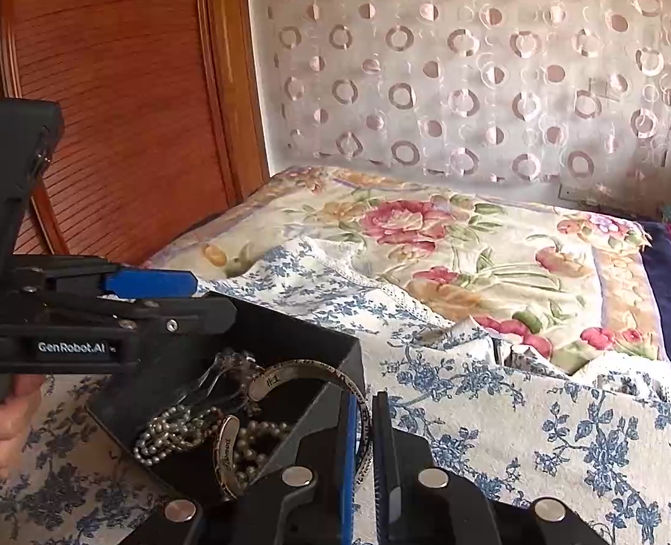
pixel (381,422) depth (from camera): 0.099 metres
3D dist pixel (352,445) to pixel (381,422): 0.014 metres
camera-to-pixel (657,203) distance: 1.377 metres
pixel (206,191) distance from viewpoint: 1.257 metres
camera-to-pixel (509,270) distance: 0.842 metres
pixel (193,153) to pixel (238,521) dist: 1.285 metres
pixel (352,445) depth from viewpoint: 0.089 metres
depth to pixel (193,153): 1.167 metres
